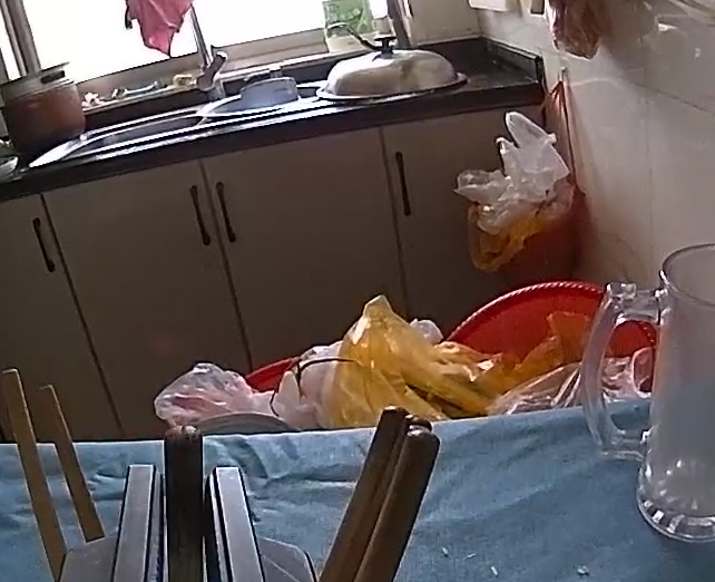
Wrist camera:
(1) I'm trying to tell which is farther from the camera, the surface at (419, 558) or the surface at (98, 1). Use a full sentence.
Solution: Between the surface at (98, 1) and the surface at (419, 558), the one that lies farther from the camera is the surface at (98, 1).
(2) Tell me the distance between the camera and the blue-clothed tabletop at (520, 542). Use a full sentence.
Solution: From the lens, the blue-clothed tabletop at (520, 542) is about 0.39 meters away.
(3) Tell me the distance between the camera and the surface at (620, 309). Use a full sentence.
Solution: In this image, the depth of the surface at (620, 309) is roughly 0.36 meters.
(4) Kindly provide the distance between the blue-clothed tabletop at (520, 542) and the surface at (261, 178). Use a full sentence.
Solution: The straight-line distance between the blue-clothed tabletop at (520, 542) and the surface at (261, 178) is 1.10 meters.
(5) Where along the depth axis is the surface at (467, 156), counting from the camera? Use a full sentence.
Solution: Measured from the camera, the surface at (467, 156) is 1.35 meters away.
(6) Camera-to-surface at (27, 236) range? Use a full sentence.
Solution: From the look of it, the surface at (27, 236) is 1.41 meters from the camera.
